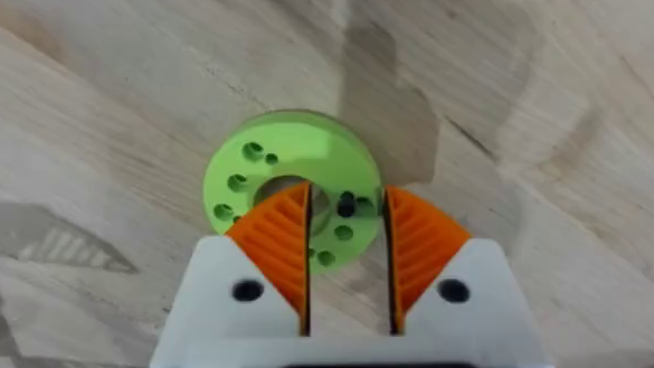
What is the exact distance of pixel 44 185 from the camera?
0.745 ft

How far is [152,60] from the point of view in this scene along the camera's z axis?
187 millimetres

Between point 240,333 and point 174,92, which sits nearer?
point 240,333

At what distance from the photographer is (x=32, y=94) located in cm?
20.0

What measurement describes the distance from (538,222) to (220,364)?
0.596ft

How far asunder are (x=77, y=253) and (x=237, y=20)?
0.576 feet

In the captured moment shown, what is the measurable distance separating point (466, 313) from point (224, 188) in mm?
131

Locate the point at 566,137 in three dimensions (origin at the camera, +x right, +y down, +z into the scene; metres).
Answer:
(0.113, -0.022, 0.189)

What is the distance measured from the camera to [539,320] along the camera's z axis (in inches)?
9.84

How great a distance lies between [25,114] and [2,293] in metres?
0.142

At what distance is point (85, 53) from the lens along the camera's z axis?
0.617ft

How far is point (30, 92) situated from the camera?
0.200 m

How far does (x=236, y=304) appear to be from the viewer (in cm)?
11.3

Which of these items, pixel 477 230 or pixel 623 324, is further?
pixel 623 324

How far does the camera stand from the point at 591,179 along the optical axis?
0.199 meters

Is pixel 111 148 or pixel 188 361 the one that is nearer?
pixel 188 361

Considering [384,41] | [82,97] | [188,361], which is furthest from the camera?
[82,97]

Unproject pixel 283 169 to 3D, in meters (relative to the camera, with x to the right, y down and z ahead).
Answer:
(-0.020, -0.007, 0.189)

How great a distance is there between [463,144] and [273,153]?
0.298ft

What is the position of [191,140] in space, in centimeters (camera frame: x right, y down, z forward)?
(-6.7, -2.2, 20.6)

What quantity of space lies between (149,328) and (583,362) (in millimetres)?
292

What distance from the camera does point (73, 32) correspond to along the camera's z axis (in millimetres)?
184

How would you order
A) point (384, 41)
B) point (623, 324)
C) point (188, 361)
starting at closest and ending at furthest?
point (188, 361)
point (384, 41)
point (623, 324)
